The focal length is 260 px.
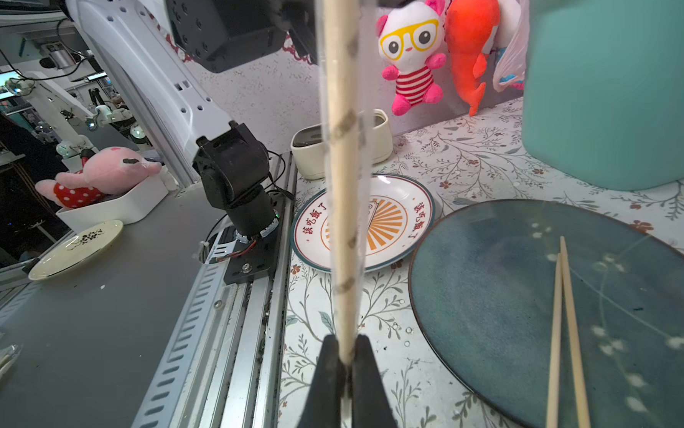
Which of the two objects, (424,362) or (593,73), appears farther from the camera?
(593,73)

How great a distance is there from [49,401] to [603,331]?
20.62 inches

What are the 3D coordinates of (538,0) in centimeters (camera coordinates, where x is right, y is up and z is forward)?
(22.5, 22.7, 28.1)

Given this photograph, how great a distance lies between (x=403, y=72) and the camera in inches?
20.73

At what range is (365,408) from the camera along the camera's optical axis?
6.5 centimetres

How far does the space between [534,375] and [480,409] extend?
44 mm

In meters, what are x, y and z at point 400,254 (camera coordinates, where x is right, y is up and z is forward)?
(0.064, -0.040, 0.281)

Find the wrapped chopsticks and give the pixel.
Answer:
(341, 178)

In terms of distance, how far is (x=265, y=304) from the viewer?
1.025 ft

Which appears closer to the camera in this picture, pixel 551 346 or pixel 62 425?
pixel 551 346

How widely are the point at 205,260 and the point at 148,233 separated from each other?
0.216m

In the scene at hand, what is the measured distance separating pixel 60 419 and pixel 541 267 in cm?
48.9

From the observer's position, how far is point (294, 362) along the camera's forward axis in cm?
24.7

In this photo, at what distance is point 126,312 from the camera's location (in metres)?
0.361

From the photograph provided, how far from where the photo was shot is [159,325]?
327 millimetres

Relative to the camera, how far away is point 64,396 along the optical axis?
28.4 centimetres

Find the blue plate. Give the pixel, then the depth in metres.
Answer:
(499, 297), 0.232 metres

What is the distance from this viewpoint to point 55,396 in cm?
28.7

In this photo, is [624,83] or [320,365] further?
[624,83]
